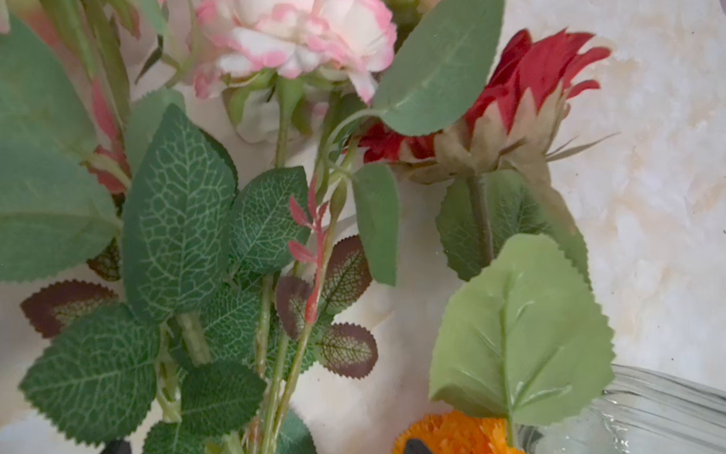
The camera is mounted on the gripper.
* **the surface at x=619, y=202 distance from lens:** 12.2 in
* **real distance the surface at x=619, y=202 to the surface at x=556, y=100:** 6.8 in
* **the surface at x=719, y=101 z distance from camera:** 15.7 in
* **nearer to lens (the surface at x=26, y=391 / the surface at x=421, y=70):** The surface at x=26, y=391
